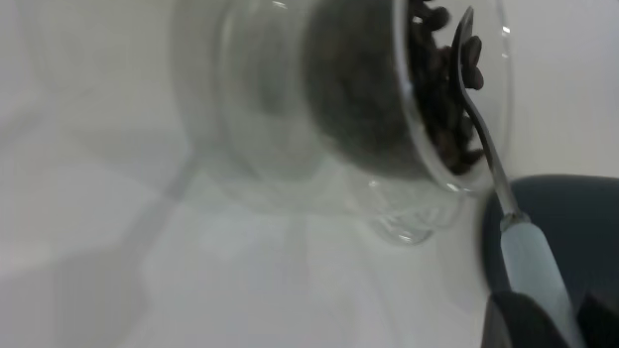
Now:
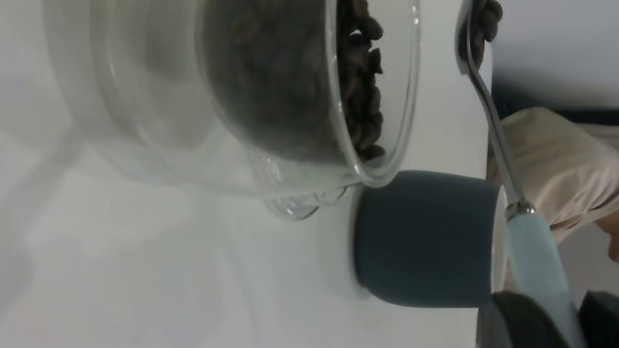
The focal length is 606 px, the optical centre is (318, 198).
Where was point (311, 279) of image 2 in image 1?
[439, 297]
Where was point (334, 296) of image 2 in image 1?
[467, 312]
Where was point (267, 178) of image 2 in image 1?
[379, 208]
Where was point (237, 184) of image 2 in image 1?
[350, 218]
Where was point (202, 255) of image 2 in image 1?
[322, 289]
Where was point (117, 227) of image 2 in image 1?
[239, 276]
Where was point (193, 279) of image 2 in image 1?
[316, 312]
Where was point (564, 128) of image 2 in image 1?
out of view
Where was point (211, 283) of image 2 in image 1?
[334, 314]
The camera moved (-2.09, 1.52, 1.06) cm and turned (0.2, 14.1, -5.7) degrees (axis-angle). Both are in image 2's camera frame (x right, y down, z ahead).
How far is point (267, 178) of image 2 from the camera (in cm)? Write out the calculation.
Match in image 1: (379, 208)
Lens distortion: small
Without the rotation = (379, 208) rotated by (-0.2, -14.1, 5.7) degrees = (228, 209)
Shift in x = 228 - 267 = -39 px
Pixels from centre = 228 - 318 = -90 px
Depth = (focal length * move right - pixels from centre * move ahead) / shift = (606 * (-2.09) - (-90) * 1.06) / (-39) = (-1266.54 - (-95.4)) / (-39) = -1171.14 / (-39) = 30.0 cm
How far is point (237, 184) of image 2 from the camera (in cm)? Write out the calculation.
Match in image 1: (350, 218)
Lens distortion: small
Without the rotation = (350, 218) rotated by (-0.2, -14.1, 5.7) degrees = (197, 216)
Shift in x = 197 - 237 = -40 px
Pixels from centre = 197 - 318 = -121 px
Depth = (focal length * move right - pixels from centre * move ahead) / shift = (606 * (-2.09) - (-121) * 1.06) / (-40) = (-1266.54 - (-128.26)) / (-40) = -1138.28 / (-40) = 28.5 cm
